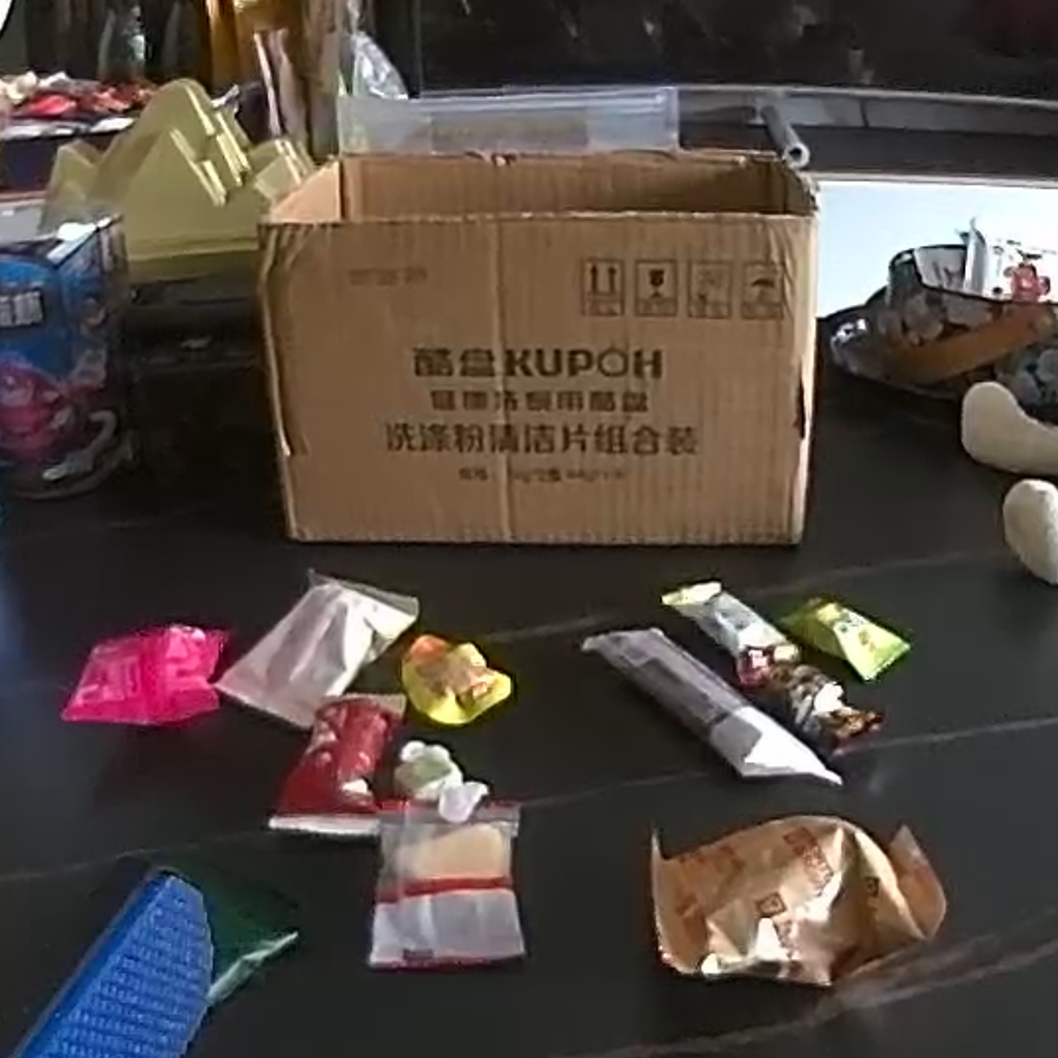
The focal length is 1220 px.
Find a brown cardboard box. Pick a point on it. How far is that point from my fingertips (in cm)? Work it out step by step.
Where the fingertips would meet: at (719, 837), depth: about 12.9 cm
Brown cardboard box: at (499, 351), depth: about 50.1 cm
Forward = object depth - fingertip depth = 50.1 - 12.9 = 37.2 cm
Right of the fingertips: about -8.9 cm
Down from the fingertips: about -10.0 cm
Straight-line distance = sqrt(forward^2 + right^2 + down^2) = sqrt(37.2^2 + (-8.9)^2 + (-10.0)^2) = 39.5 cm
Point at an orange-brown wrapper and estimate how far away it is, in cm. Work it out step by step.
Location: (806, 903)
Opposite edges: (653, 900), (944, 900)
Apparent size = 944 - 653 = 291 px
Actual size: about 7.9 cm
Depth = focal length * actual size / apparent size = 1220 * 7.9 / 291 = 33.1 cm
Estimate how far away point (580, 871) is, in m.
0.358
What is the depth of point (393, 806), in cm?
36.6
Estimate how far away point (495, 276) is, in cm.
48.5
